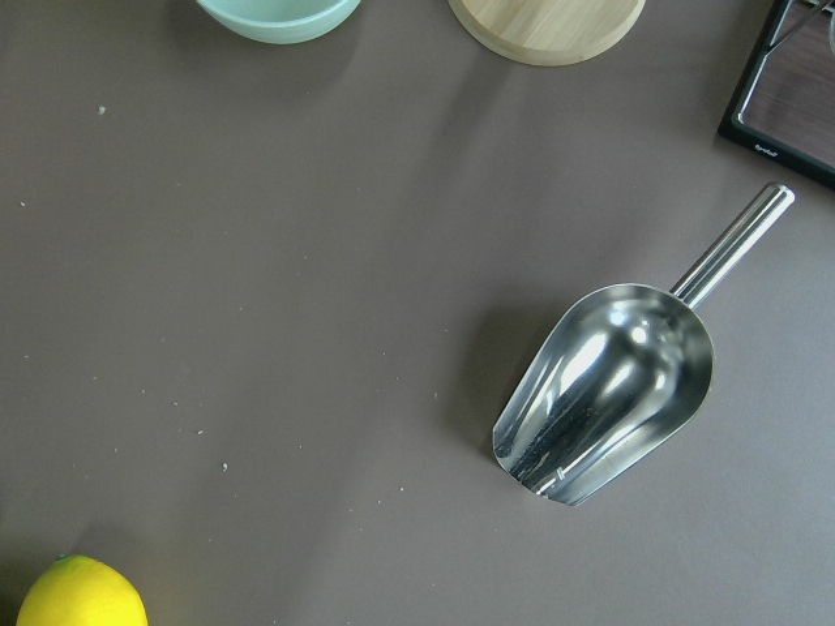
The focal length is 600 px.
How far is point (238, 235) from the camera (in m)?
0.404
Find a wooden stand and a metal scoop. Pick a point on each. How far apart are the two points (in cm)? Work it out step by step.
Wooden stand: pixel (529, 31), depth ≈ 41.8 cm
Metal scoop: pixel (616, 378), depth ≈ 37.8 cm
Offset across the image ≈ 24.1 cm
Depth offset = 41.8 - 37.8 = 4.0 cm
Distance = √(offset across the image² + depth offset²) = √(24.1² + 4.0²) = 24.4 cm
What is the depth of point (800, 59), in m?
0.428
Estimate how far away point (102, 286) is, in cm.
39.7
